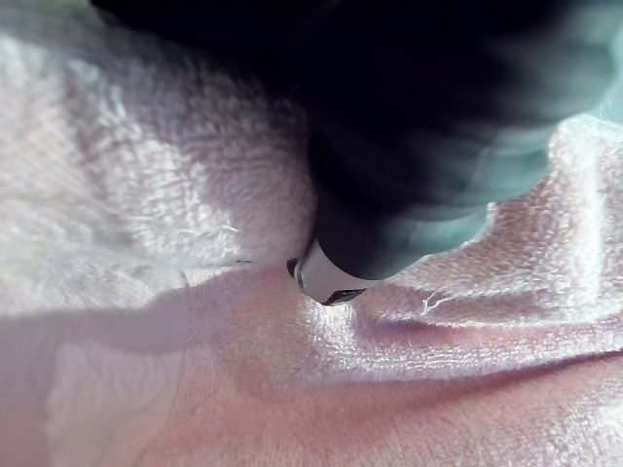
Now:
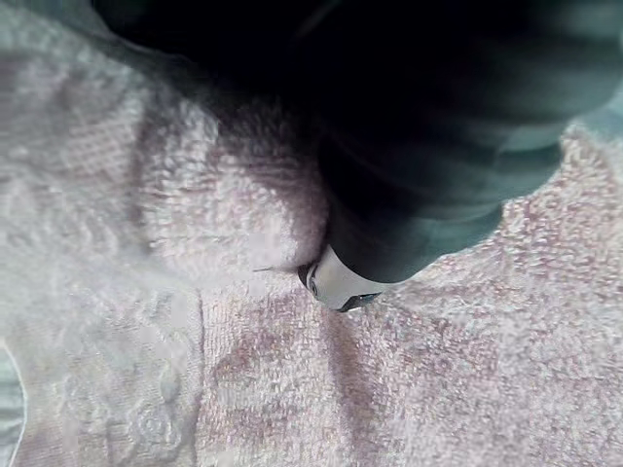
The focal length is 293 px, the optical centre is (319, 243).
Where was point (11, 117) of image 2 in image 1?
out of view
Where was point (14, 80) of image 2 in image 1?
out of view
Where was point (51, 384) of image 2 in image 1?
out of view
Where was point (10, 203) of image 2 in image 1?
out of view
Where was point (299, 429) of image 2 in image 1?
out of view
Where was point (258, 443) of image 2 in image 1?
out of view
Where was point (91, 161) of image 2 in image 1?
moved
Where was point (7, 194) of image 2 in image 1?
out of view
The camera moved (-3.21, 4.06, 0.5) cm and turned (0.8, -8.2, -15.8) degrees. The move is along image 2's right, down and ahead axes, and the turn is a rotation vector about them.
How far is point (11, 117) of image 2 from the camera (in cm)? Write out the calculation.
Match in image 1: out of view, so can't triangulate
Depth by eye ≈ 6.4 cm
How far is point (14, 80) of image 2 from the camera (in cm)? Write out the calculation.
Match in image 1: out of view, so can't triangulate
Depth by eye ≈ 4.6 cm
